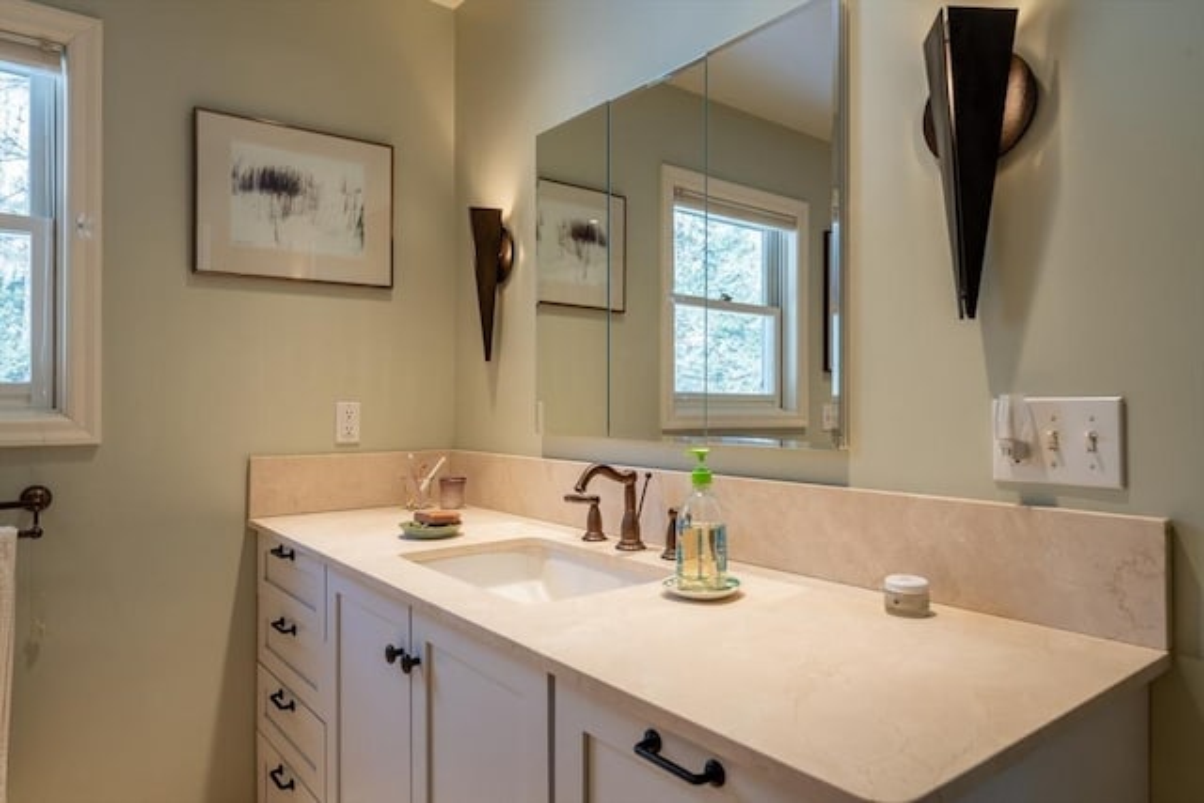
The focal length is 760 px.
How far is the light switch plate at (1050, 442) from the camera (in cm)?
103.2
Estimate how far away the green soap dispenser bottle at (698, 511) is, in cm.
123.7
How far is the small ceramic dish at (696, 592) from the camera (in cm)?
120.1
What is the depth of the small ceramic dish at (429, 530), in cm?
174.5
